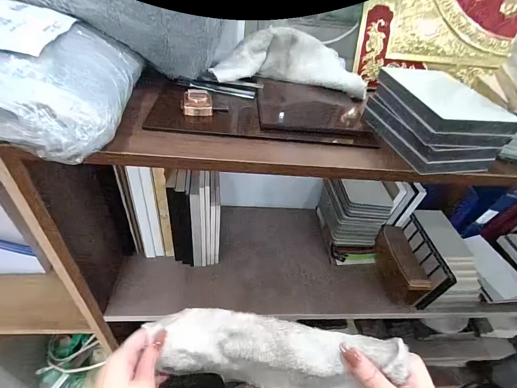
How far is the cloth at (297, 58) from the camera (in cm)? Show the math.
Endpoints: (209, 69), (367, 87)
Real span: about 26.5 cm
Apparent span = sqrt((367 - 209)^2 + (87 - 69)^2) = 159 px
Focal length: about 290 px
Distance from the camera = focal length * real span / apparent span = 290 * 26.5 / 159 = 48.3 cm
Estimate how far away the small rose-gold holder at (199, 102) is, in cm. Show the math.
Endpoints: (181, 102), (212, 102)
Real span: about 4.1 cm
Apparent span = 212 - 181 = 31 px
Distance from the camera = focal length * real span / apparent span = 290 * 4.1 / 31 = 38.4 cm
